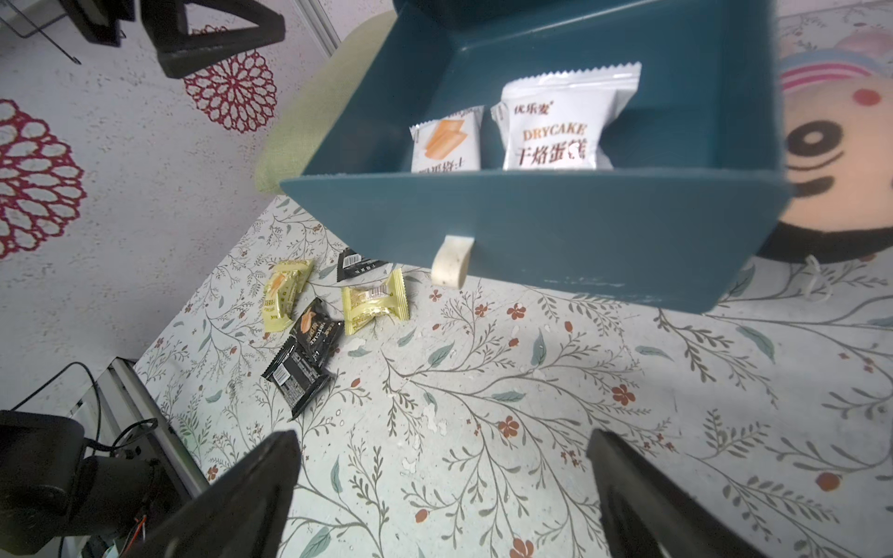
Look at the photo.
If you slide a card upward over the picture from the bottom, which of the white packet at (448, 138) or the black packet at (317, 330) disappears later?
Answer: the white packet
Cutting a taut straight cable from the camera to each object, which object, the yellow crinkly packet at (367, 303) or the white packet at (448, 138), gets the longer cable?
Answer: the yellow crinkly packet
If someone denied that the white packet at (448, 138) is nearer the camera than the yellow crinkly packet at (367, 303), would they be right or wrong?
Answer: wrong
